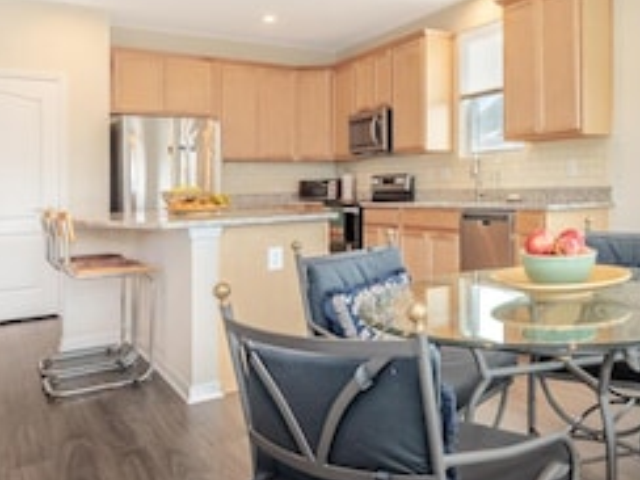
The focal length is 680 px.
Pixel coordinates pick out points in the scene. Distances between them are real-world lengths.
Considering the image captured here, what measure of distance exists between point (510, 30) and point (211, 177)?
10.6 feet

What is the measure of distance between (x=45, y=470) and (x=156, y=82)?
15.9ft

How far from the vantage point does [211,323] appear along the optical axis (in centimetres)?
385

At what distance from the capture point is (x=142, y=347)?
482cm

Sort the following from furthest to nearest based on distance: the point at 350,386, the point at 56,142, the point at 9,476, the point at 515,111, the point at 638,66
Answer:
1. the point at 56,142
2. the point at 515,111
3. the point at 638,66
4. the point at 9,476
5. the point at 350,386

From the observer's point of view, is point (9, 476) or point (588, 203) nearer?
point (9, 476)

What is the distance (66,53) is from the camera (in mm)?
6689

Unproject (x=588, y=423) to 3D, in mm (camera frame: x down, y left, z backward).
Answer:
(842, -1213, -2901)

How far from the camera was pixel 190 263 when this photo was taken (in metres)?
3.88

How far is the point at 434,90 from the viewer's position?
6.11m

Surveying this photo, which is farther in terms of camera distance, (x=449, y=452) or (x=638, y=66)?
(x=638, y=66)

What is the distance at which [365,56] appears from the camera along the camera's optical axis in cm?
703

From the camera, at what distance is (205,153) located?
6892 millimetres

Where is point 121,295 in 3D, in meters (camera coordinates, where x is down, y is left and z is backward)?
(0.38, 1.22, -5.21)

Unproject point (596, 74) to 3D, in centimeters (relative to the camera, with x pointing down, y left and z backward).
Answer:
(-113, -187, -436)

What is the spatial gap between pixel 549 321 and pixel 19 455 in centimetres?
250

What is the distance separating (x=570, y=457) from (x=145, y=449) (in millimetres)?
2273

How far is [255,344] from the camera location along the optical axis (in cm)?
122

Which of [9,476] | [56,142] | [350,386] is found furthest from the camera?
[56,142]

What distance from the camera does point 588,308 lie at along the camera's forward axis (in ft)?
5.87

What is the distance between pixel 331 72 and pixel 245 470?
5658mm

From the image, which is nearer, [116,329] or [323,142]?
[116,329]

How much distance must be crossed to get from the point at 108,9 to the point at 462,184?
3.40 m
